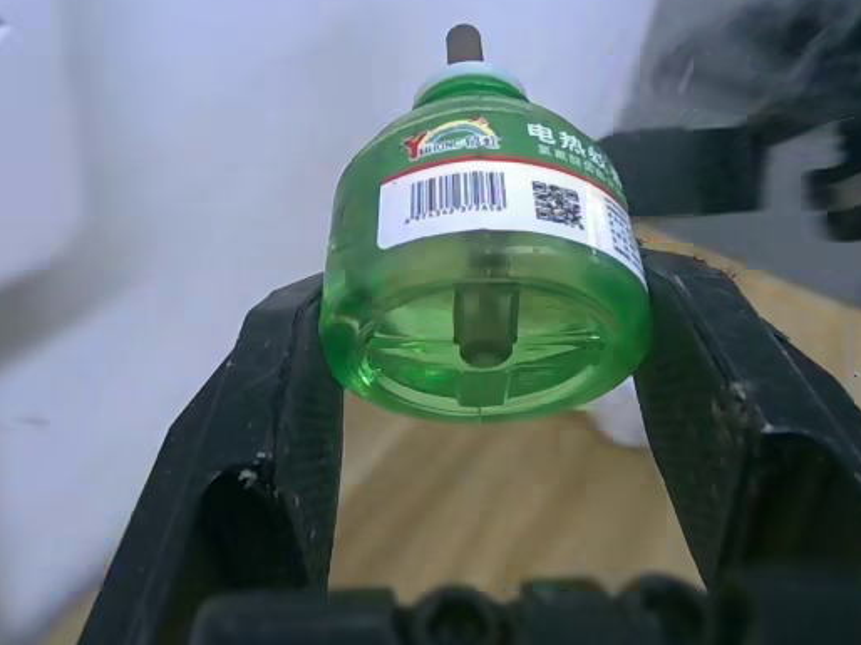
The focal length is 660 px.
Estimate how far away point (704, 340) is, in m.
0.073
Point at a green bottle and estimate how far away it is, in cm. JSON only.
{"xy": [486, 300], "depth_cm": 7.8}
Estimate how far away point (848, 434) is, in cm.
6.1
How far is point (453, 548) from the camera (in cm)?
31.5
